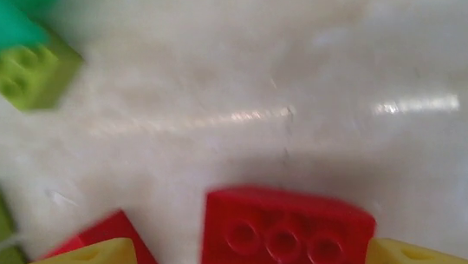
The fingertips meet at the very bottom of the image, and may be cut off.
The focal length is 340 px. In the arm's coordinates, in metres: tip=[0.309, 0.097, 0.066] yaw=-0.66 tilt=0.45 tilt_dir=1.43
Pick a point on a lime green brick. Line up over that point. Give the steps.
Lime green brick: at (32, 76)
Where the gripper would land: (272, 214)
Gap right in the image: about -0.107 m
Gap up in the image: about 0.054 m
Image right, in the arm's axes = (cos(yaw), sin(yaw)) = (cos(-0.66), sin(-0.66)) = (0.790, -0.613)
Image up, in the arm's axes = (-sin(yaw), cos(yaw)) = (0.613, 0.790)
Move = gap right * image right + gap up * image up = -0.107 * (0.790, -0.613) + 0.054 * (0.613, 0.790) = (-0.051, 0.108) m
New position = tip + move = (0.309, 0.097) + (-0.051, 0.108) = (0.258, 0.205) m
Length of the move = sqrt((-0.051)^2 + 0.108^2) = 0.119 m
Lined up already (within 0.02 m)? 0.119 >= 0.02, so no
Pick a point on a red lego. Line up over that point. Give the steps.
Red lego: at (297, 240)
Where the gripper would land: (272, 214)
Gap right in the image: about 0.010 m
Gap up in the image: about -0.009 m
Image right, in the arm's axes = (cos(yaw), sin(yaw)) = (cos(-0.66), sin(-0.66)) = (0.790, -0.613)
Image up, in the arm's axes = (-sin(yaw), cos(yaw)) = (0.613, 0.790)
Move = gap right * image right + gap up * image up = 0.010 * (0.790, -0.613) + (-0.009) * (0.613, 0.790) = (0.002, -0.013) m
New position = tip + move = (0.309, 0.097) + (0.002, -0.013) = (0.311, 0.084) m
Length of the move = sqrt(0.002^2 + (-0.013)^2) = 0.013 m
Lined up already (within 0.02 m)? 0.013 < 0.02, so yes
